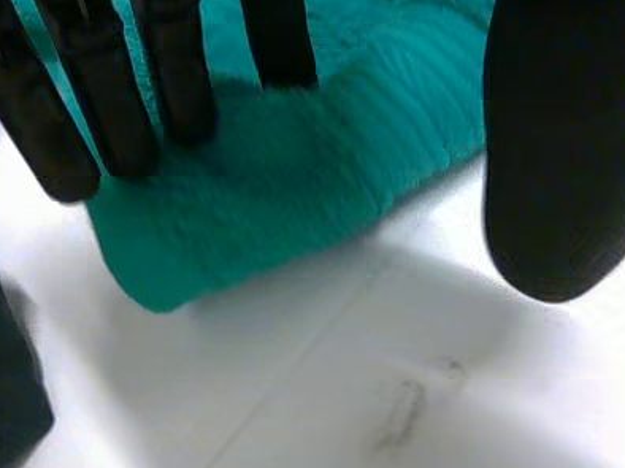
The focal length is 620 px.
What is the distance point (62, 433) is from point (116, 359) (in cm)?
2.5

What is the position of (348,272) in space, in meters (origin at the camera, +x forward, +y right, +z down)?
(0.161, 0.009, 0.010)

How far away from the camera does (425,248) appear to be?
160mm

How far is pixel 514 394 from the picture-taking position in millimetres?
136

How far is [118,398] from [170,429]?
20mm

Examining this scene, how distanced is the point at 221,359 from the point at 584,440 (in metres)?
0.086

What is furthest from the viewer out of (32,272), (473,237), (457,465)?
(32,272)

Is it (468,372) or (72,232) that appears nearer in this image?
(468,372)

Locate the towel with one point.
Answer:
(281, 189)

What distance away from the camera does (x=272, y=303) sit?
0.533 feet

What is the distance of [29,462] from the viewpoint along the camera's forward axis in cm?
16.0

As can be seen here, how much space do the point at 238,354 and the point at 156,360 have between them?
2.6 centimetres

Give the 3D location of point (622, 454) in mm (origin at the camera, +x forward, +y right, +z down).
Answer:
(125, 61, 44)

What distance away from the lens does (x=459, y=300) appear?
15.0 cm

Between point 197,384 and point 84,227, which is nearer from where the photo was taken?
point 197,384

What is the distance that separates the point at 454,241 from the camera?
0.159 m

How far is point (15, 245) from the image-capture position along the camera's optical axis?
0.758ft

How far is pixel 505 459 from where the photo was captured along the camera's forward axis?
13.0 cm
